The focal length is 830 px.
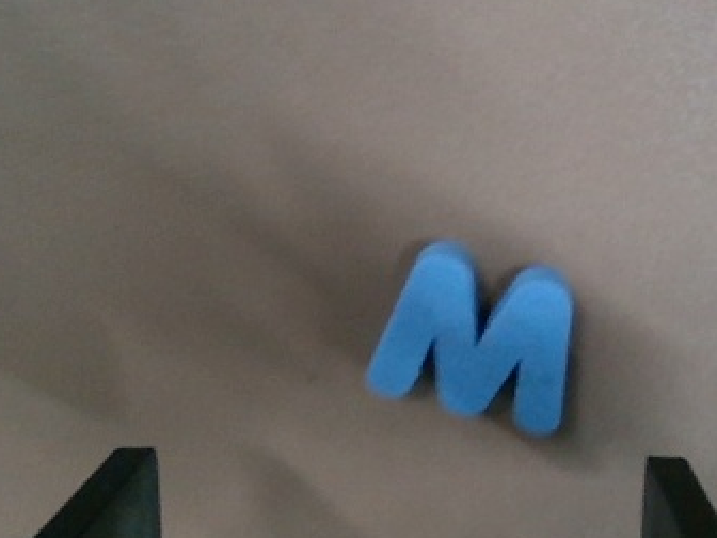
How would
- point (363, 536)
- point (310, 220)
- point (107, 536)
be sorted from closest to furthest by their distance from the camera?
point (107, 536), point (310, 220), point (363, 536)

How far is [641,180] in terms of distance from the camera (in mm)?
147

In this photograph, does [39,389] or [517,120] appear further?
[39,389]

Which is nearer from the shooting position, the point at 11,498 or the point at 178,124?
the point at 178,124

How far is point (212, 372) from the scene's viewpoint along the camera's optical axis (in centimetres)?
17.6

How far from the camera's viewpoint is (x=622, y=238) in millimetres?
151

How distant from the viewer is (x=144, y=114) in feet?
0.522

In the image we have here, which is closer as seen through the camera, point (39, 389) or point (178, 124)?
point (178, 124)

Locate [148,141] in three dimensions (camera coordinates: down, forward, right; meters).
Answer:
(-0.024, 0.161, -0.040)

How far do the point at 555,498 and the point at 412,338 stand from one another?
4.8 centimetres

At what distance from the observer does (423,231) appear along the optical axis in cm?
15.8

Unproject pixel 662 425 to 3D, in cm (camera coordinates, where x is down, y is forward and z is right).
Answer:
(3.1, 16.3, 6.1)

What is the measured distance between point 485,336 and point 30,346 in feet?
0.309

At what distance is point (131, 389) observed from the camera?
0.592 ft

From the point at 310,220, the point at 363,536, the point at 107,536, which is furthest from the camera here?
the point at 363,536

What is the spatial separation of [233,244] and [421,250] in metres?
0.037

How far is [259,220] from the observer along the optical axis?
16.3cm

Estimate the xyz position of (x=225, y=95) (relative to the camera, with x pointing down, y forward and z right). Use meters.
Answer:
(-0.033, 0.155, -0.025)

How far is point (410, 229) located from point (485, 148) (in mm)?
21

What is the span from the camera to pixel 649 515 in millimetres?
145

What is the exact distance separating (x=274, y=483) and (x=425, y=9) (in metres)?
0.103

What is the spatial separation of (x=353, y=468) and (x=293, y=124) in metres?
0.073

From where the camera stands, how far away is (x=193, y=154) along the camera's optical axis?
0.160 m
